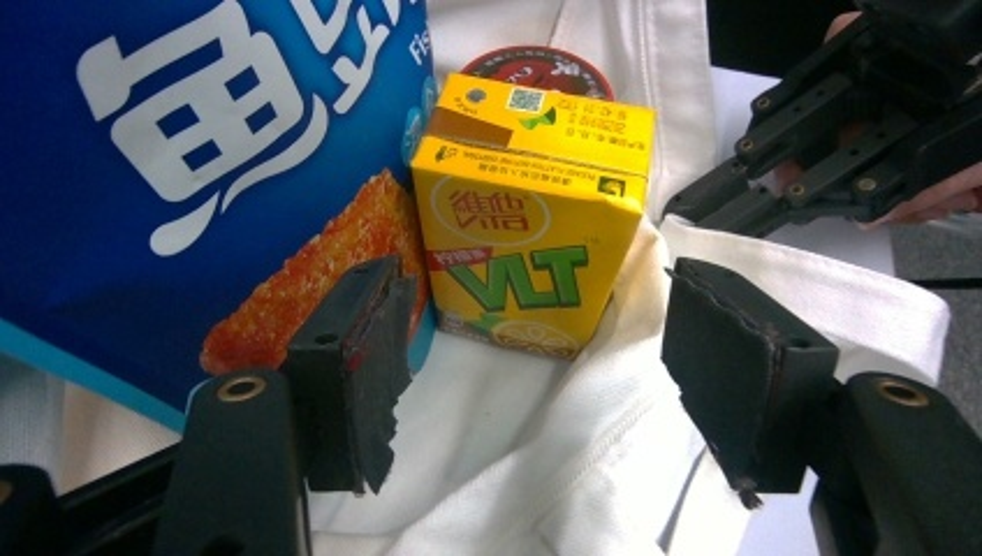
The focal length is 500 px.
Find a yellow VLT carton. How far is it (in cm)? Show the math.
Location: (533, 156)
Edges: (418, 199), (630, 237)
Size in the image = √((630 - 418)² + (237 - 199)²) = 215 px
Real size ≈ 6.1 cm
Depth = focal length × real size / size in the image = 500 × 6.1 / 215 = 14.2 cm
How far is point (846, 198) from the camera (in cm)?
18.8
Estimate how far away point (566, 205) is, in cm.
13.3
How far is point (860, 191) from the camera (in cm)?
18.0
